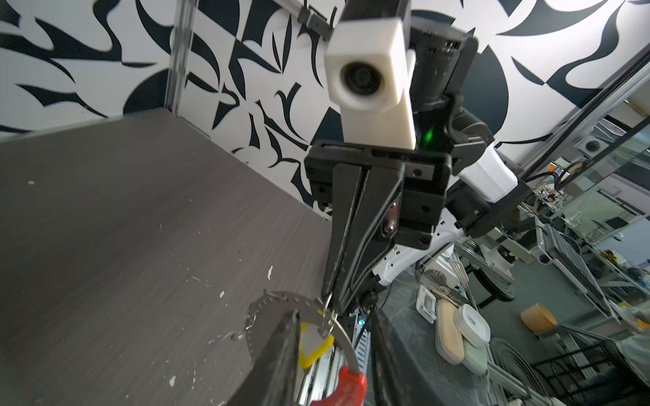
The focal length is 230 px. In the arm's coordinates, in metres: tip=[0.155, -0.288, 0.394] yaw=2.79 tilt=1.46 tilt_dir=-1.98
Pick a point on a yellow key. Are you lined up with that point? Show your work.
Yellow key: at (317, 351)
Spot straight below the gripper: below the picture
Error right in the picture ~ 0.011 m
Error up in the picture ~ 0.007 m
Picture right, in the arm's axes = (cos(yaw), sin(yaw)) = (cos(2.79), sin(2.79)) = (-0.939, 0.344)
Picture up, in the arm's axes = (-sin(yaw), cos(yaw)) = (-0.344, -0.939)
Move = error right * picture right + error up * picture up = 0.011 * (-0.939, 0.344) + 0.007 * (-0.344, -0.939) = (-0.013, -0.003) m
New position = tip + move = (0.155, -0.288) + (-0.013, -0.003) = (0.142, -0.291) m
Distance to move = sqrt((-0.013)**2 + (-0.003)**2) = 0.013 m
Lined up (within 0.02 m)? 0.013 < 0.02, so yes
